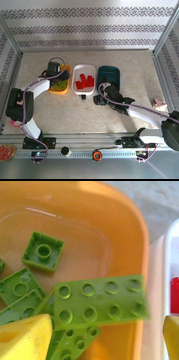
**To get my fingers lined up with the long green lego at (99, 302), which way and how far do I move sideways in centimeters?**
Left by 0.6 cm.

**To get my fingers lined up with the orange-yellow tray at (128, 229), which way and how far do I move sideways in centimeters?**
Right by 2.2 cm.

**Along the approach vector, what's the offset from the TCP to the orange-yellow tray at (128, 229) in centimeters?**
9.3 cm.

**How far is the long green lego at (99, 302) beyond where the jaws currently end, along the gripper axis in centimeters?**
1.2 cm.

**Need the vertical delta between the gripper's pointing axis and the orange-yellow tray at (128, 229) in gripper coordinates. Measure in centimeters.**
Up by 3.5 cm.

